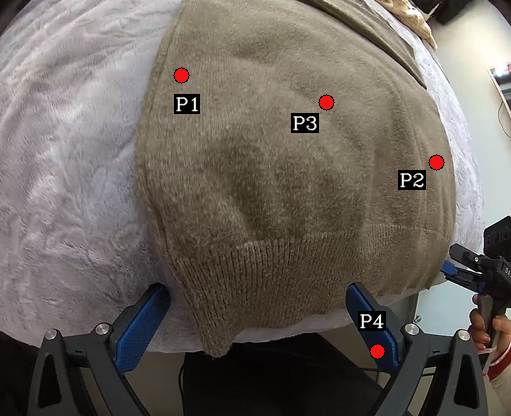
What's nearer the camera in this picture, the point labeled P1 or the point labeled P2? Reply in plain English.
The point labeled P1 is in front.
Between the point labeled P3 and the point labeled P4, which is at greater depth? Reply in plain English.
The point labeled P3.
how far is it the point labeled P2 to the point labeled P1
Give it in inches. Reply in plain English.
Roughly 9.2 in in a straight line.
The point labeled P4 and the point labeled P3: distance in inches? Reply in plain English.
Around 5.2 in.
